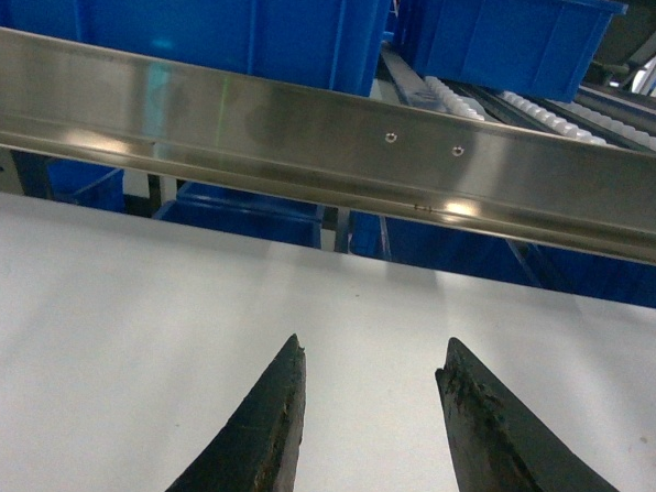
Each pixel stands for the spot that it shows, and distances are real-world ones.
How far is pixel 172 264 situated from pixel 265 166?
0.453ft

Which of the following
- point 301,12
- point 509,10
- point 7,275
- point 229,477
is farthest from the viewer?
point 509,10

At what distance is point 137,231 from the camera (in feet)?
1.521

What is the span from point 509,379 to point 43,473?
357 mm

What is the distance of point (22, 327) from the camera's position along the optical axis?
1.158 ft

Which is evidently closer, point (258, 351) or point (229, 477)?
point (229, 477)

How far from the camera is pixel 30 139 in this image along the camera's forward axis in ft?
1.316

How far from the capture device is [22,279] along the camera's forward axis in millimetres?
392

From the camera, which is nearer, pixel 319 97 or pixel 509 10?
pixel 319 97

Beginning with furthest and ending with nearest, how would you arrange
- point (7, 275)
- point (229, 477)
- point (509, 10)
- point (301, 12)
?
point (509, 10) → point (7, 275) → point (301, 12) → point (229, 477)

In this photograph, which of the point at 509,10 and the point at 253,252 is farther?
the point at 509,10

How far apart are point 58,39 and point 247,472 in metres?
0.388

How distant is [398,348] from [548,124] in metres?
0.319

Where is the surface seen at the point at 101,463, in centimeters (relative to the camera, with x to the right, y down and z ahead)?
(-14.5, 14.0, 28.1)

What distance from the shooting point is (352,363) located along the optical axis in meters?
0.373

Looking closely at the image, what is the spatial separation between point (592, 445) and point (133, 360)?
37.2 cm

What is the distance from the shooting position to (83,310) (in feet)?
1.228

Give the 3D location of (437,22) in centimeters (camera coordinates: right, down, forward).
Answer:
(19.2, -39.2, 77.3)

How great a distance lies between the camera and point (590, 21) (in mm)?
761

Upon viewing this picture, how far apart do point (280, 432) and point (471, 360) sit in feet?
0.138

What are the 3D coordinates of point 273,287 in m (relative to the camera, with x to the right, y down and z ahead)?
(-0.052, 0.041, 0.427)

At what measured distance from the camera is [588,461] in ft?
1.104

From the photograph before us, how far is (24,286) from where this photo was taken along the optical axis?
385 millimetres
